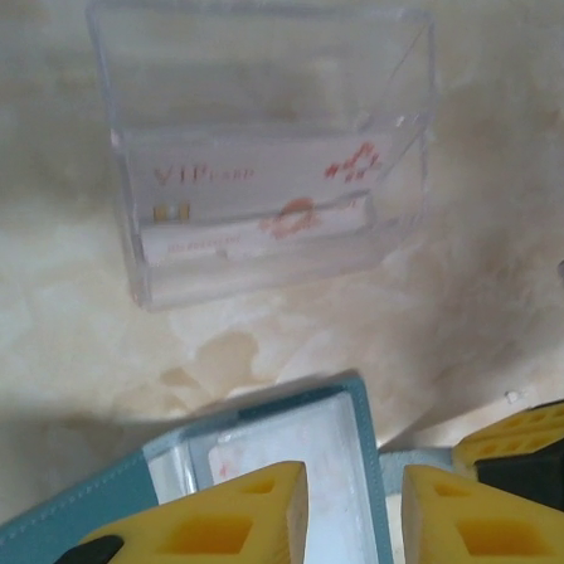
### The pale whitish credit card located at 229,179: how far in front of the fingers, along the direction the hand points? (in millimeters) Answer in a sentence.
Only counting the approach direction, the pale whitish credit card located at 229,179 is forward of the fingertip plane by 91 mm.

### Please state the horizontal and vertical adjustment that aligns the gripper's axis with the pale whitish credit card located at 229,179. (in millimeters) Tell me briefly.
Move the gripper 41 mm left and 39 mm up.

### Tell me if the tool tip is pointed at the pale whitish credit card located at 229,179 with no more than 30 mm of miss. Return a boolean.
false

